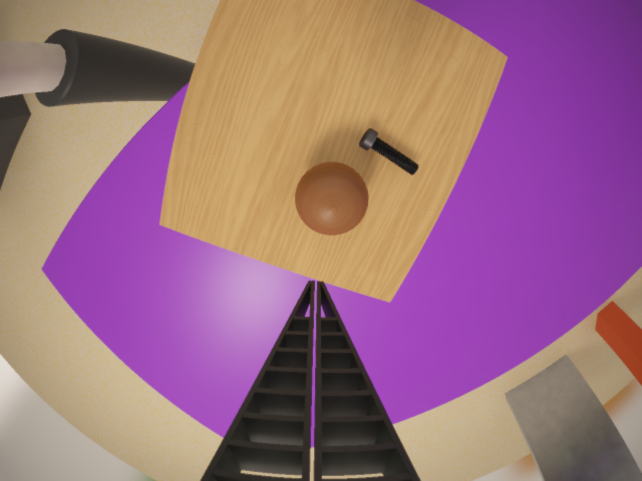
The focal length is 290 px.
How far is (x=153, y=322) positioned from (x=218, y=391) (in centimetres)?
15.2

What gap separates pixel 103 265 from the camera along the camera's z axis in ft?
0.95

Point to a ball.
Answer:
[331, 198]

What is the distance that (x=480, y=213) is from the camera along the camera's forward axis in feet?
0.86

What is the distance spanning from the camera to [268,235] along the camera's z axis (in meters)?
0.27

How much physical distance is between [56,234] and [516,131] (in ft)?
5.83

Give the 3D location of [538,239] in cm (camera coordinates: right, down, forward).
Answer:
(25.8, -0.1, 27.3)

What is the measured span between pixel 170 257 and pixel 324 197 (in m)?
0.20

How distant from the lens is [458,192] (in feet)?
0.83

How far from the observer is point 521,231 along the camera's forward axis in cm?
26.9

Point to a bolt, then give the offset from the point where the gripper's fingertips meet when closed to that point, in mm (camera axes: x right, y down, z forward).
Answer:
[387, 151], offset (57, -95, 101)

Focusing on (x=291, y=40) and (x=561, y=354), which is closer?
(x=291, y=40)

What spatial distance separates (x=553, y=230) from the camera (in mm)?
268

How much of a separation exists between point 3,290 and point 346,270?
2784mm

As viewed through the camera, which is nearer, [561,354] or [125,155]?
[125,155]

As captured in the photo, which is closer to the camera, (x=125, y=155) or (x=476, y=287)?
(x=125, y=155)

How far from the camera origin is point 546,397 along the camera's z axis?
1296 mm

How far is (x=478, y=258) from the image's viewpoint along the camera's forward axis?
282 mm

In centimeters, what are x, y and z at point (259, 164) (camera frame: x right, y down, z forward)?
(-5.5, -6.7, 24.4)
